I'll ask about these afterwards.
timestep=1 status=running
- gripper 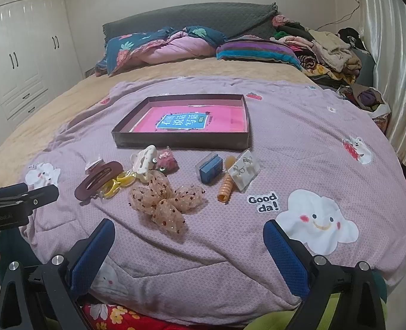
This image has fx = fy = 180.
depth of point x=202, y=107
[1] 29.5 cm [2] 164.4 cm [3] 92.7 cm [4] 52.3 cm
4
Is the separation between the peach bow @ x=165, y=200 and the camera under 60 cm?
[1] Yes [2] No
1
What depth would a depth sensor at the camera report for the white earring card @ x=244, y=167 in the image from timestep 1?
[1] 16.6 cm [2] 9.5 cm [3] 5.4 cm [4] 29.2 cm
4
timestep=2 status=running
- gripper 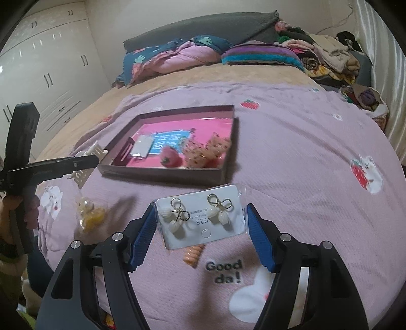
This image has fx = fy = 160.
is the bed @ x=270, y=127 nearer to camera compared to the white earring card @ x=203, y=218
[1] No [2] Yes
1
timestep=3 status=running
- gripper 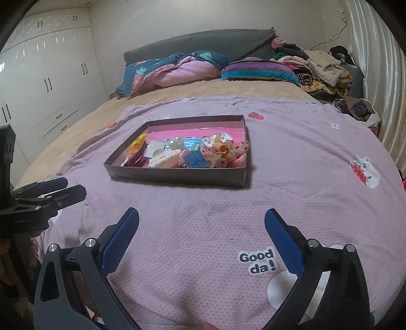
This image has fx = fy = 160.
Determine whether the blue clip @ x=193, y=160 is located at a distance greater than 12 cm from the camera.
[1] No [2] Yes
2
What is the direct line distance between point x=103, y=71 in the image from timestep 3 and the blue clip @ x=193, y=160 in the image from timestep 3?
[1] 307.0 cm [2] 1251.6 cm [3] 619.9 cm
1
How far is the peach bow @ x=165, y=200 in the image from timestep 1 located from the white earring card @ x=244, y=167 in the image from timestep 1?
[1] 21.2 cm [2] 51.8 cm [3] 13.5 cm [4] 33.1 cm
3
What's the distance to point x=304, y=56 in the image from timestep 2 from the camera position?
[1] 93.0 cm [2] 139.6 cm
1
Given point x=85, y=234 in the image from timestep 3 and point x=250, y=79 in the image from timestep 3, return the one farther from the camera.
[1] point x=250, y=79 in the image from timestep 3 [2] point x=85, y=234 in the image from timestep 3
1
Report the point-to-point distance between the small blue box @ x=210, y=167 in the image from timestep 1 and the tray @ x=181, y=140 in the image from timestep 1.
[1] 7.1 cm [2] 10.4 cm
2
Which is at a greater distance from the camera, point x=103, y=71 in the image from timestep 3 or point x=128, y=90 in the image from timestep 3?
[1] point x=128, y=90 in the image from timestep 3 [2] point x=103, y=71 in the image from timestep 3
2
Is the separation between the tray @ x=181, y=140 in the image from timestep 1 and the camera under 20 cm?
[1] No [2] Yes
1
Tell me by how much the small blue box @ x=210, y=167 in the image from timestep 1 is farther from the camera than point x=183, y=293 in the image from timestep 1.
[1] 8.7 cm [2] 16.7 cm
1
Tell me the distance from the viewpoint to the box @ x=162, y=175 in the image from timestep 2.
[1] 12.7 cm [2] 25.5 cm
2
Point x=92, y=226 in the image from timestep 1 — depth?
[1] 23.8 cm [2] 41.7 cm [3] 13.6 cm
1
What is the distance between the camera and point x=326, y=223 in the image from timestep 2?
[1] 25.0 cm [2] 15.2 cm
2
